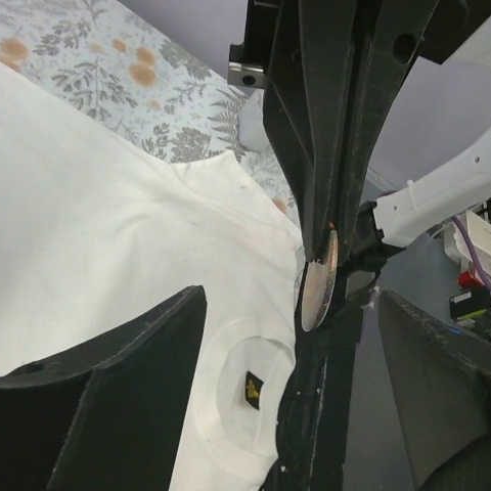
Q: Estimate how much forward motion is left before the fingertips draw level with the T-shirt at (93,229). Tell me briefly.
A: It's 22.7 cm.
Q: lateral offset of the T-shirt at (93,229) from the gripper fingers? Tell me briefly.
A: 23.0 cm left, more or less.
